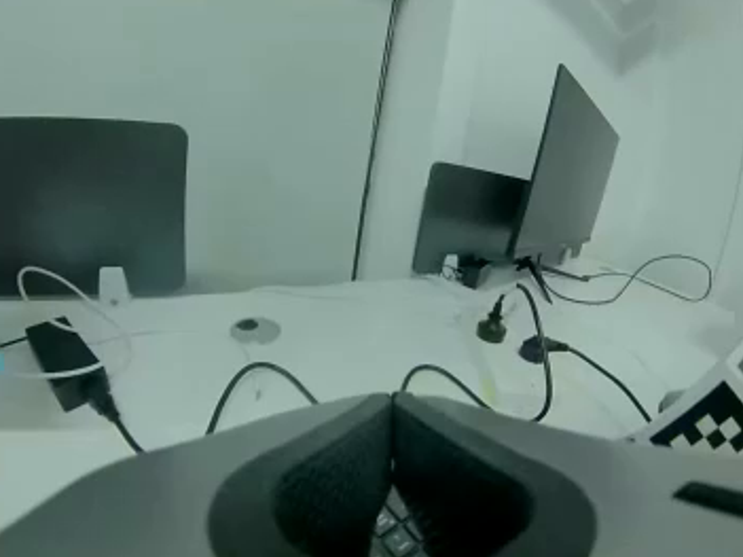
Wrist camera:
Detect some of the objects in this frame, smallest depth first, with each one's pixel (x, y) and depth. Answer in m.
black power plug: [492, 329]; 0.410 m
black computer monitor: [576, 151]; 0.621 m
black computer monitor: [468, 212]; 0.671 m

